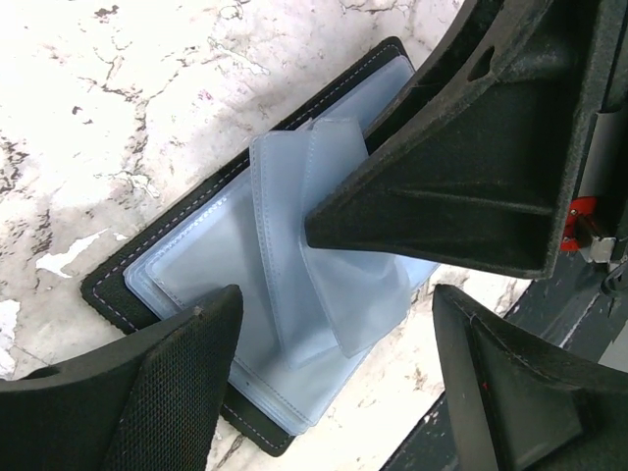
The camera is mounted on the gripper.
Prompt: For this image, determine the depth of the spot at pixel (383, 29). Report lengths in cm.
Response: 18.4 cm.

Prompt: Depth estimate for the spot at pixel (151, 41), please. Report lengths in cm.
Response: 14.1 cm.

Prompt: Can you tell how far the spot at pixel (82, 23) is from the camera, in cm?
Response: 13.2 cm.

Prompt: How far does the spot at pixel (446, 160) sit from the spot at pixel (82, 23), in cm?
Response: 11.3 cm.

Prompt: Seen from the camera, which is farther off, the spot at pixel (496, 388) or the spot at pixel (217, 210)?
Response: The spot at pixel (217, 210).

Prompt: Would the spot at pixel (270, 245) be farther from the viewpoint than the spot at pixel (446, 160)?
Response: Yes.

Prompt: I'd like to know the distance between the spot at pixel (217, 210) and the spot at pixel (383, 29). Report lengths in cm.
Response: 10.8 cm.

